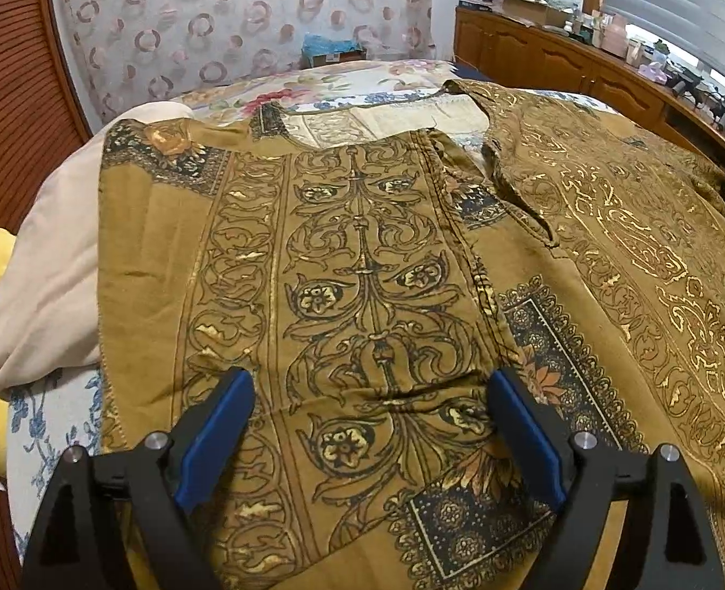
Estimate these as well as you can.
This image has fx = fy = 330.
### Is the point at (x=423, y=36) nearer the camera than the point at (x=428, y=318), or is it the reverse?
the point at (x=428, y=318)

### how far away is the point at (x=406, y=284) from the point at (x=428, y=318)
about 0.019 m

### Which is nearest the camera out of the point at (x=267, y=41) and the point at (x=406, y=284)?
the point at (x=406, y=284)

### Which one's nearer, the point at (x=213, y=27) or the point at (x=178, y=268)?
the point at (x=178, y=268)

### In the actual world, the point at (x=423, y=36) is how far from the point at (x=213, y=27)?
about 1.276 m

